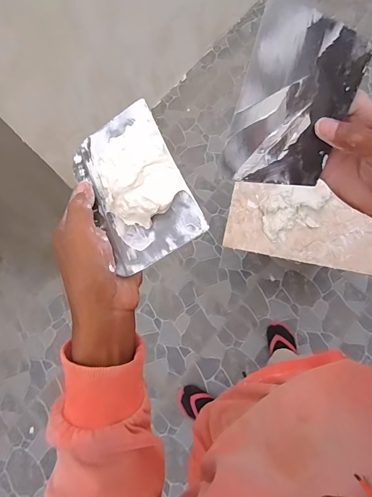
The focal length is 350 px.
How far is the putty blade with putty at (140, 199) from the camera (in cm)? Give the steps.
Edges: (101, 128), (166, 256)
Real size ≈ 12.2 cm
Apparent size = sqrt((166 - 101)^2 + (256 - 128)^2) = 144 px
Depth = focal length * real size / apparent size = 350 * 12.2 / 144 = 29.7 cm
